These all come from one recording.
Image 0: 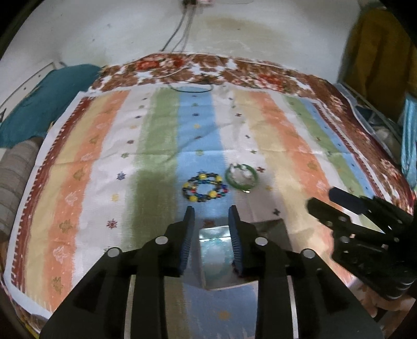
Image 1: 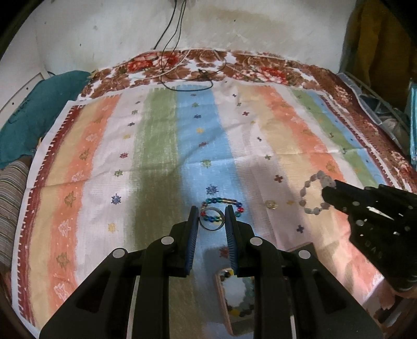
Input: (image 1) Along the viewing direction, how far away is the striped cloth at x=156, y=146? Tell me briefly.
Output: The depth is 0.351 m.
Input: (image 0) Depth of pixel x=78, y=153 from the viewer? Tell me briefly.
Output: 0.341 m.
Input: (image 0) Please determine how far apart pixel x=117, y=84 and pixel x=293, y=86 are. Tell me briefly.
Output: About 0.949 m apart.
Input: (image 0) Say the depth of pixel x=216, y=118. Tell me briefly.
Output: Its depth is about 0.487 m.
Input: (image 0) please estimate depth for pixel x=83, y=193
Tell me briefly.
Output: I'd estimate 0.274 m.
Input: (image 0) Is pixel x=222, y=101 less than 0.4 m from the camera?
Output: no
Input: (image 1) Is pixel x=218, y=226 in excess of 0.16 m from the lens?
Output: yes
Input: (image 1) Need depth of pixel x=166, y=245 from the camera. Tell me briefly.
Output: Around 0.071 m.
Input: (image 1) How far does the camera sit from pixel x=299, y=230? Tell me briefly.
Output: Its depth is about 0.245 m.
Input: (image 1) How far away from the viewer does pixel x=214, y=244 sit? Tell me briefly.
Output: Somewhere near 0.234 m.
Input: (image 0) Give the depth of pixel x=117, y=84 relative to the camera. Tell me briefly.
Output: It's roughly 0.589 m from the lens.
